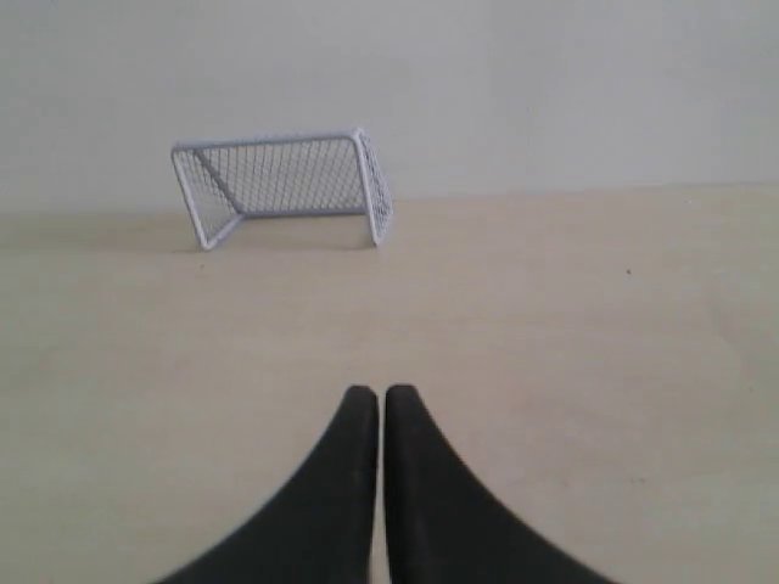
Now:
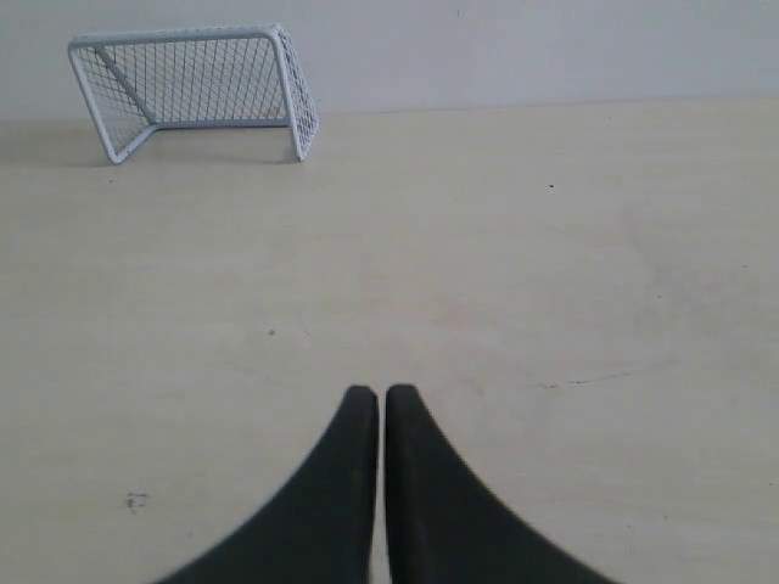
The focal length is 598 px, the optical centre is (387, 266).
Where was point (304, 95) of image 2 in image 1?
[380, 186]
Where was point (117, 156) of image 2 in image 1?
[208, 243]
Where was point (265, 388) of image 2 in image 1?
hidden
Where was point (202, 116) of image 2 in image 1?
[285, 205]
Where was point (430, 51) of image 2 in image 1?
[499, 143]
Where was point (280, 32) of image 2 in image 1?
[361, 134]
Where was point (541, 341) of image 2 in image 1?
[623, 436]
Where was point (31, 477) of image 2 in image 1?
[127, 557]
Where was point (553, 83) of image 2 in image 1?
[623, 170]
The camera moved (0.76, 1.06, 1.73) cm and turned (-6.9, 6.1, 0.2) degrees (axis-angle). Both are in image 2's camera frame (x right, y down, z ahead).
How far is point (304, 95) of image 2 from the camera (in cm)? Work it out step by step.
Same point in image 1: (380, 186)
Lens distortion: small
With the camera's turn undone = (380, 186) rotated by (6.9, -6.1, -0.2) degrees = (315, 110)
Shift in y = 110 − 95 = 15 px
Pixels from centre = 110 − 266 = -156 px
Depth = (focal length × move down − pixels from centre × move ahead) / shift = (598 × 1.06 − (-156) × 1.73) / 15 = (633.88 − (-269.88)) / 15 = 903.76 / 15 = 60.3 cm
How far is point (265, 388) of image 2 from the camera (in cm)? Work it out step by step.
Same point in image 1: hidden, so can't triangulate
Depth by eye ≈ 35.4 cm
